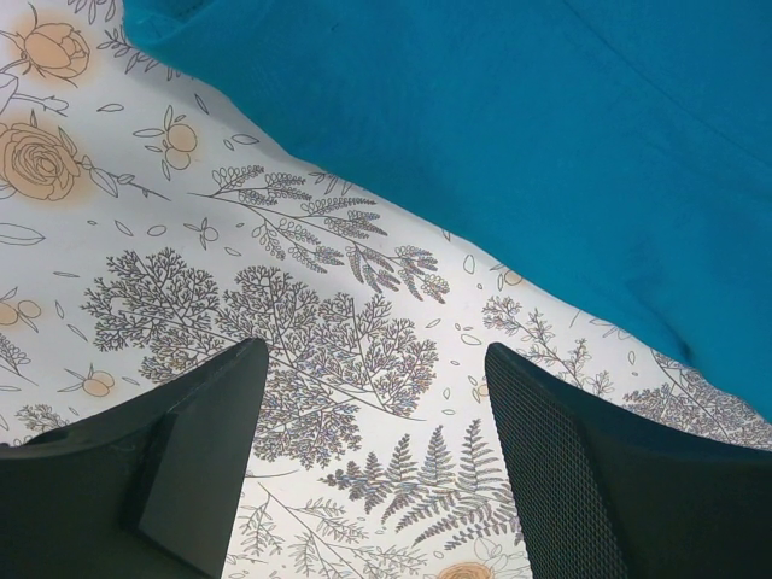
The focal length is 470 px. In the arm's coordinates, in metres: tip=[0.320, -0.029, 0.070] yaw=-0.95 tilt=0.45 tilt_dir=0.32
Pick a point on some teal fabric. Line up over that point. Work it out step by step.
Teal fabric: pixel (588, 138)
Spot straight below the gripper: (355, 279)
Error right in the picture ≈ 0.086 m
Error up in the picture ≈ 0.059 m
Picture right, in the arm's axes = (cos(yaw), sin(yaw)) = (cos(-0.95), sin(-0.95)) = (0.582, -0.813)
Picture up, in the arm's axes = (-sin(yaw), cos(yaw)) = (0.813, 0.582)
Move = error right × picture right + error up × picture up = 0.086 × (0.582, -0.813) + 0.059 × (0.813, 0.582) = (0.098, -0.036) m
New position = tip + move = (0.320, -0.029) + (0.098, -0.036) = (0.418, -0.065) m
Distance to move = √(0.098² + (-0.036)²) = 0.104 m
Already lined up (within 0.02 m)? 0.104 ≥ 0.02, so no
